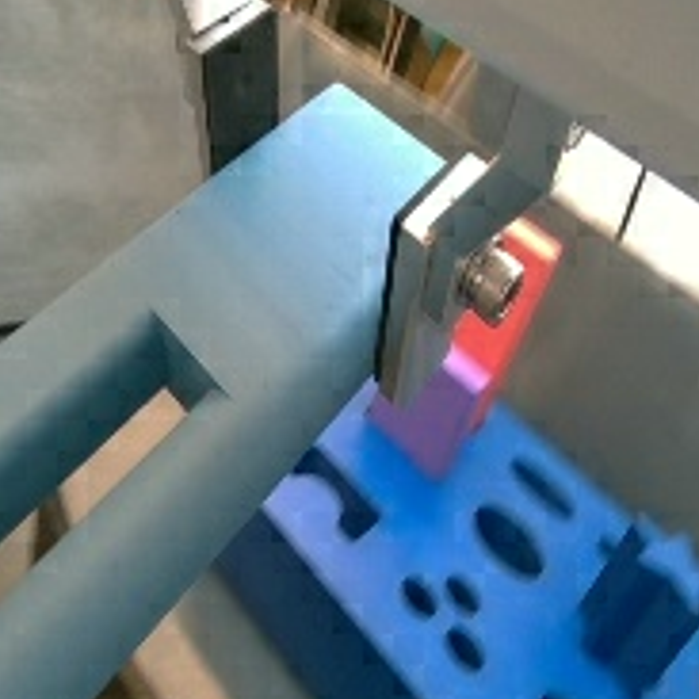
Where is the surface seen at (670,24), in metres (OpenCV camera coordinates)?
(0.048, -0.036, 0.095)

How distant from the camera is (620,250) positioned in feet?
1.663

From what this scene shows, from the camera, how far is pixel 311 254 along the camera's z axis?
19.1 centimetres

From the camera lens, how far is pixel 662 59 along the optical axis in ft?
0.319

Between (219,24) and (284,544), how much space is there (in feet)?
0.552

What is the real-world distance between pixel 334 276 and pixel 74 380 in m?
0.080

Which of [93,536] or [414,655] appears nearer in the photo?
[93,536]

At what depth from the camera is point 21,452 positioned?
0.491 feet

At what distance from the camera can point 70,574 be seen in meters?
0.134

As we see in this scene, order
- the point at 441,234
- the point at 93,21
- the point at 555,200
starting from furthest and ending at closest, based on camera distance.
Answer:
the point at 555,200
the point at 93,21
the point at 441,234

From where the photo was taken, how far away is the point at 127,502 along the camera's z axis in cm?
14.5

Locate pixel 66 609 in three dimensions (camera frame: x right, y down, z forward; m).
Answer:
(-0.066, 0.046, 0.131)

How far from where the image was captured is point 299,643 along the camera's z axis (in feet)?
0.911

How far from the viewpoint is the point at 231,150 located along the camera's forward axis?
8.66 inches

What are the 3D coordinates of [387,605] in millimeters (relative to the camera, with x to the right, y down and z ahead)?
(17, 87, 269)

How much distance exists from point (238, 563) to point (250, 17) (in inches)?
7.53

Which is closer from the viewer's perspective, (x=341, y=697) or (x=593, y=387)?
(x=341, y=697)

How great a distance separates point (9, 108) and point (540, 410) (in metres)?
0.448

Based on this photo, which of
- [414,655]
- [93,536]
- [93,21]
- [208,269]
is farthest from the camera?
[93,21]

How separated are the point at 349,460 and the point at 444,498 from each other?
0.192 ft

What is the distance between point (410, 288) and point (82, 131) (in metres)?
0.346

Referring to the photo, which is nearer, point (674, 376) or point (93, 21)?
point (93, 21)

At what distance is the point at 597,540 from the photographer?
381 mm
